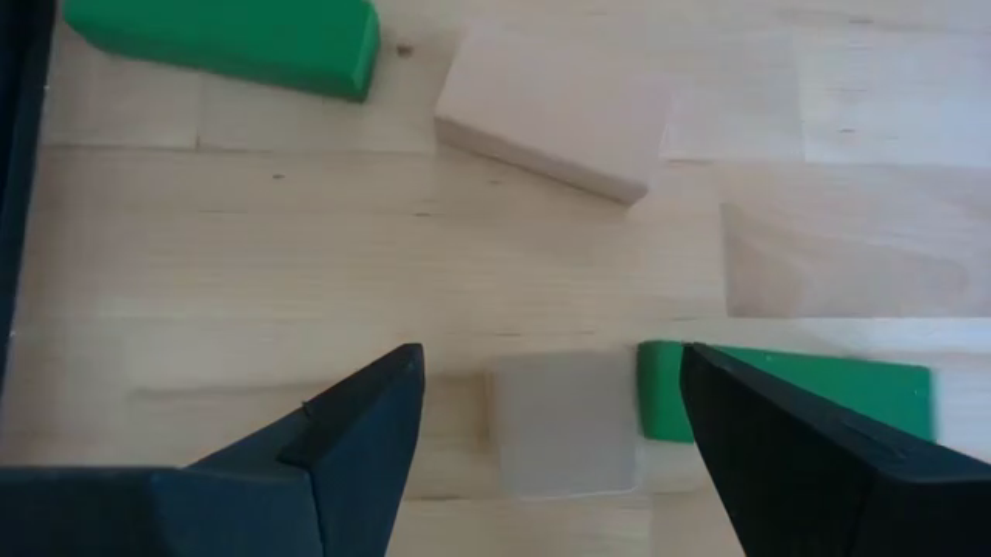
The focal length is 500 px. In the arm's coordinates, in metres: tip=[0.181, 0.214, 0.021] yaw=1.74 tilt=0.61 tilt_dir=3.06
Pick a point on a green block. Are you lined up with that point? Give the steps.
Green block: pixel (870, 392)
Spot straight below the gripper: (516, 377)
Offset right in the image ≈ 0.101 m
Offset up in the image ≈ -0.004 m
Image right, in the arm's axes = (cos(yaw), sin(yaw)) = (cos(1.74), sin(1.74)) = (-0.168, 0.986)
Image up, in the arm's axes = (-sin(yaw), cos(yaw)) = (-0.986, -0.168)
Move = offset right × image right + offset up × image up = 0.101 × (-0.168, 0.986) + (-0.004) × (-0.986, -0.168) = (-0.013, 0.100) m
New position = tip + move = (0.181, 0.214) + (-0.013, 0.100) = (0.168, 0.314) m
Distance to move = √((-0.013)² + 0.100²) = 0.101 m
Lined up (within 0.02 m)? 0.101 ≥ 0.02, so no
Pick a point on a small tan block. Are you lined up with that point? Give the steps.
Small tan block: pixel (561, 421)
Spot straight below the gripper: (516, 377)
Offset right in the image ≈ 0.013 m
Offset up in the image ≈ -0.012 m
Image right, in the arm's axes = (cos(yaw), sin(yaw)) = (cos(1.74), sin(1.74)) = (-0.168, 0.986)
Image up, in the arm's axes = (-sin(yaw), cos(yaw)) = (-0.986, -0.168)
Move = offset right × image right + offset up × image up = 0.013 × (-0.168, 0.986) + (-0.012) × (-0.986, -0.168) = (0.010, 0.015) m
New position = tip + move = (0.181, 0.214) + (0.010, 0.015) = (0.191, 0.229) m
Distance to move = √(0.010² + 0.015²) = 0.018 m
Lined up (within 0.02 m)? 0.018 < 0.02, so yes
